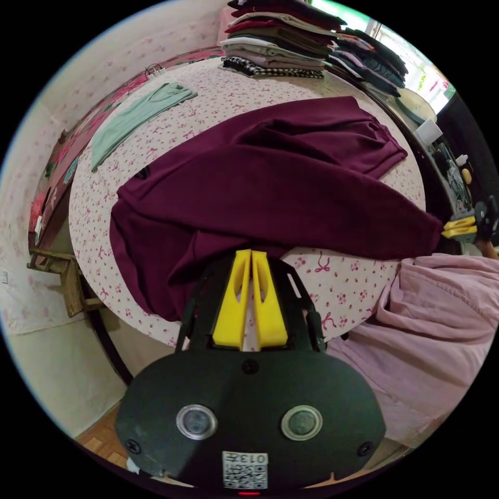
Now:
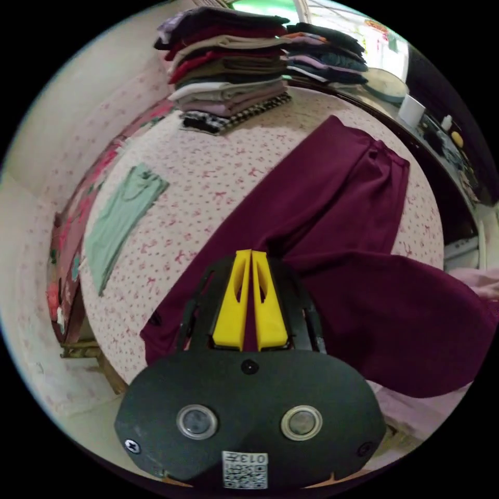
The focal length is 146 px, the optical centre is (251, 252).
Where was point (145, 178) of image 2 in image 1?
[177, 88]
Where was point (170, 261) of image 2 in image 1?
[178, 136]
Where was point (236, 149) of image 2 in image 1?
[262, 88]
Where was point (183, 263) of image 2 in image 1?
[189, 137]
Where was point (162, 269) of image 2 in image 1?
[168, 141]
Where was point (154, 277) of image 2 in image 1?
[157, 147]
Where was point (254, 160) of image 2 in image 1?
[275, 97]
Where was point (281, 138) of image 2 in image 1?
[302, 93]
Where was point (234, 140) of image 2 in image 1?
[263, 83]
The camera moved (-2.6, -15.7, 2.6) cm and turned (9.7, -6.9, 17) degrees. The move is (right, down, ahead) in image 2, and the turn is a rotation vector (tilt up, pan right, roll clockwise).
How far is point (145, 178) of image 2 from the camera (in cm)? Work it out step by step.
In image 1: (177, 88)
Lens distortion: too large to triangulate
Depth by eye ≈ 30.3 cm
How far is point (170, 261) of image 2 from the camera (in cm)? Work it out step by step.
In image 1: (178, 136)
Lens distortion: too large to triangulate
Depth by eye ≈ 23.9 cm
